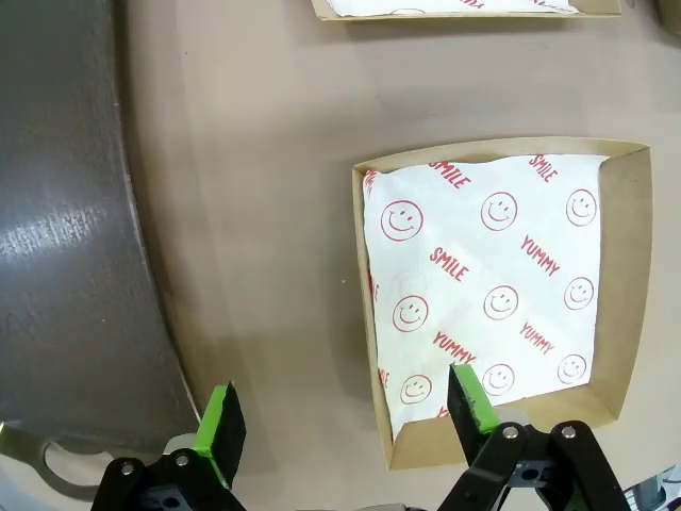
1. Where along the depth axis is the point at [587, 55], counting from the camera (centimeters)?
14.0 cm from the camera.
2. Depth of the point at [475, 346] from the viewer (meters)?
Estimated at 0.182 m.
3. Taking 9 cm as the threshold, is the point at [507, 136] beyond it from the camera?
Yes
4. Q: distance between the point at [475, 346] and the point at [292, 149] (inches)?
Around 5.1 in.
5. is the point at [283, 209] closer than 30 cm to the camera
Yes
